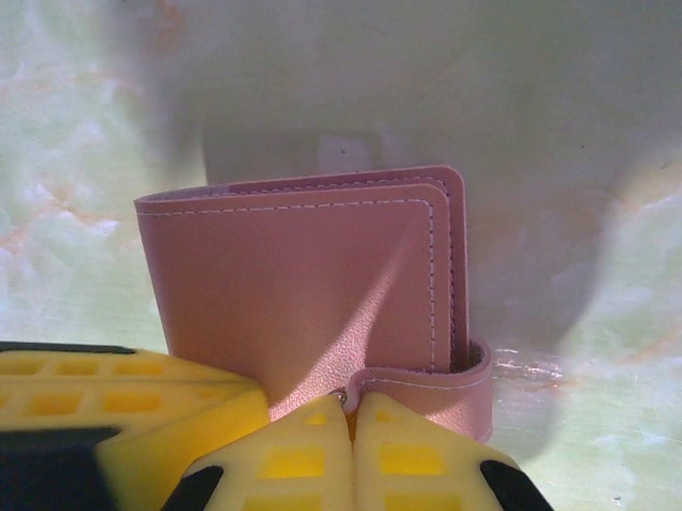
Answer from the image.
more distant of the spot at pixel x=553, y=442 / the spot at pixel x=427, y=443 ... The spot at pixel x=553, y=442
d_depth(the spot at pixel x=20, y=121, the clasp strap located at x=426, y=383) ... 34 millimeters
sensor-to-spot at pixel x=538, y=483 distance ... 109 millimeters
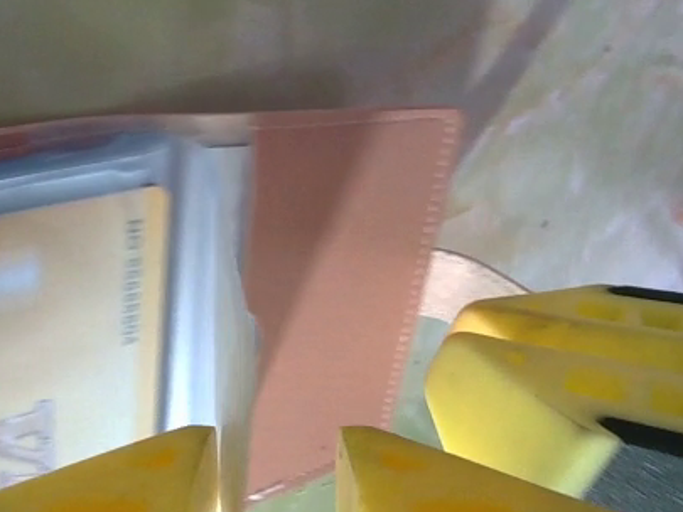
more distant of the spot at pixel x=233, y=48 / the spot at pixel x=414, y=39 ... The spot at pixel x=414, y=39
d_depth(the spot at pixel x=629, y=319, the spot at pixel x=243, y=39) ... 21 millimeters
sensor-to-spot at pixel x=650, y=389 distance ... 116 millimeters
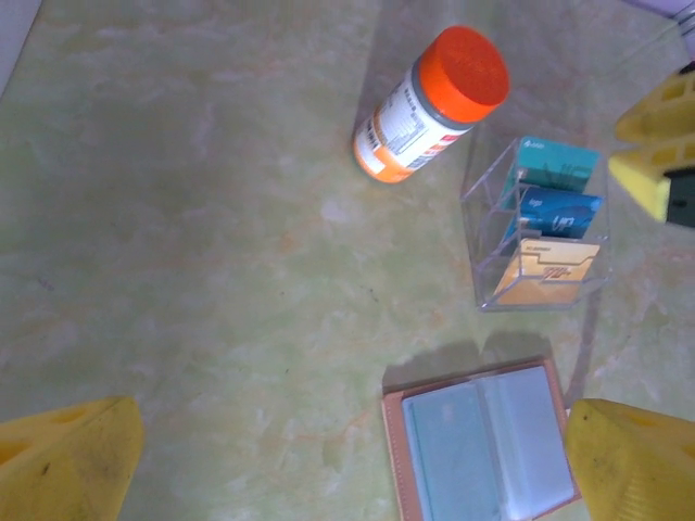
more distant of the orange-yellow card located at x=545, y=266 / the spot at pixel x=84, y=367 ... The orange-yellow card located at x=545, y=266
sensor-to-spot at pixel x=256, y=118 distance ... 293 millimeters
